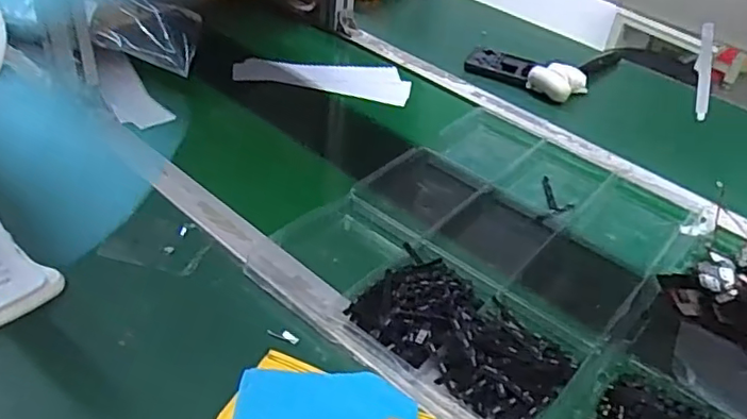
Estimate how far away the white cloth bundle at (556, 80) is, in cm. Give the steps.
Edge pixels: (527, 75), (588, 91)
Physical size ≈ 9.4 cm
Apparent size = √((588 − 527)² + (91 − 75)²) = 63 px
Focal length ≈ 630 px
Depth = focal length × physical size / apparent size = 630 × 9.4 / 63 = 94.0 cm
